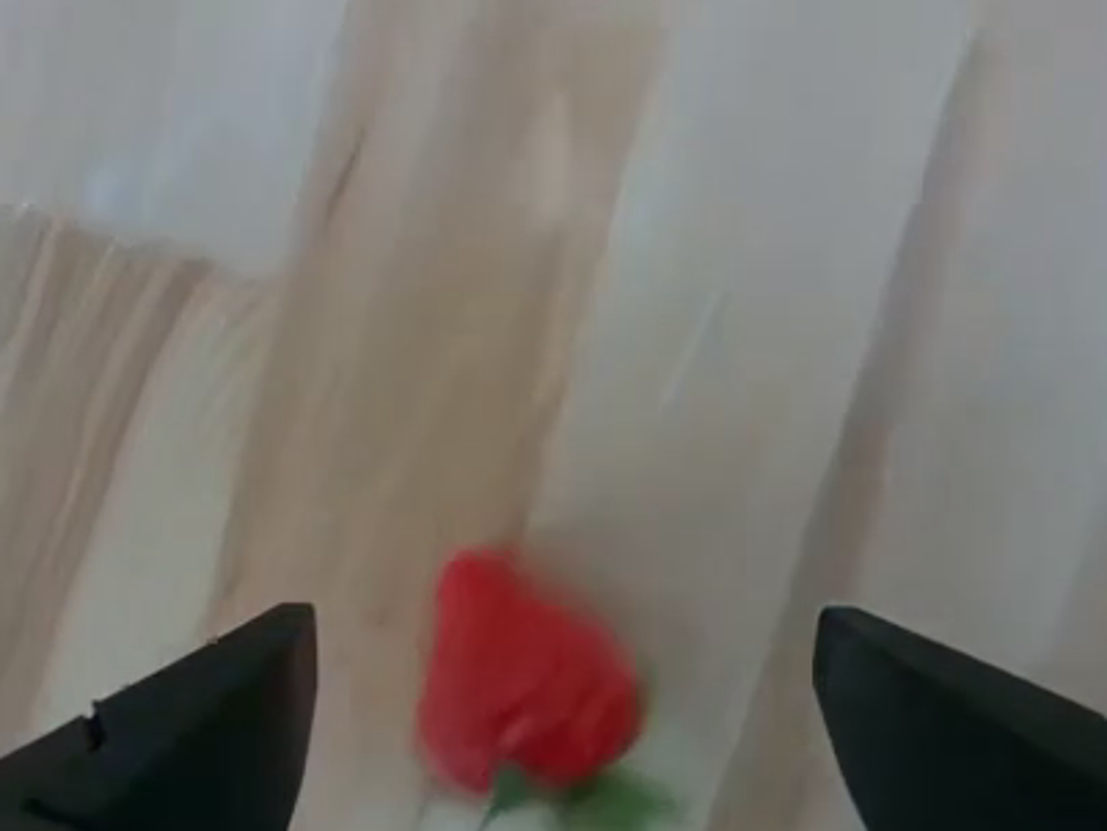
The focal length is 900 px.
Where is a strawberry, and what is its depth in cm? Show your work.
Location: (527, 716)
Opposite edges: (451, 782), (643, 715)
Span in the image = sqrt((643 - 451)^2 + (782 - 715)^2) = 203 px
Actual span ≈ 3.1 cm
Depth = focal length * actual span / span in the image = 900 * 3.1 / 203 = 13.7 cm
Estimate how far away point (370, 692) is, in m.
0.14
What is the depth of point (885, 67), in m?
0.13
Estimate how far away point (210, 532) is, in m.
0.13
